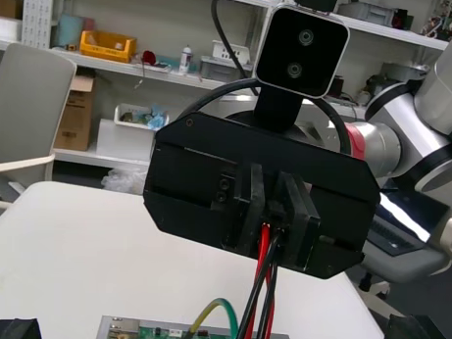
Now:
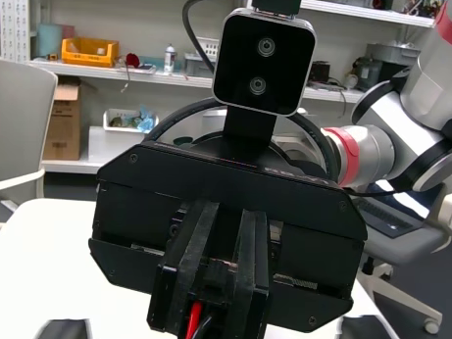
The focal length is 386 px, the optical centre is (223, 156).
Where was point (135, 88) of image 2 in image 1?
[149, 86]
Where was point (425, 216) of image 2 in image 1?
[426, 239]
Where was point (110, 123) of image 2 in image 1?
[121, 118]
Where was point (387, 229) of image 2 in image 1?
[388, 247]
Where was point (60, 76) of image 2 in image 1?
[78, 66]
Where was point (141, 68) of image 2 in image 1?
[157, 66]
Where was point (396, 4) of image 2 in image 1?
[415, 25]
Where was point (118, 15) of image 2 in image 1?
[139, 12]
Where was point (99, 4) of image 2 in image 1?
[121, 0]
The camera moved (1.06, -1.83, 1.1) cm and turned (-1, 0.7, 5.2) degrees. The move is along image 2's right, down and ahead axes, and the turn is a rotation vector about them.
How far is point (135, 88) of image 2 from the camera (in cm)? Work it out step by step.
Same point in image 1: (149, 86)
Lens distortion: small
Without the rotation = (149, 86) rotated by (1, -0.7, -5.2) degrees = (137, 86)
Shift in x = 137 - 135 = 2 px, too small to triangulate
Depth ≈ 265.6 cm
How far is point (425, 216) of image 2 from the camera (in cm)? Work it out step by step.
Same point in image 1: (426, 239)
Lens distortion: small
Without the rotation = (426, 239) rotated by (1, -0.7, -5.2) degrees = (426, 213)
Shift in y = 213 - 216 = -3 px, too small to triangulate
Depth ≈ 166.7 cm
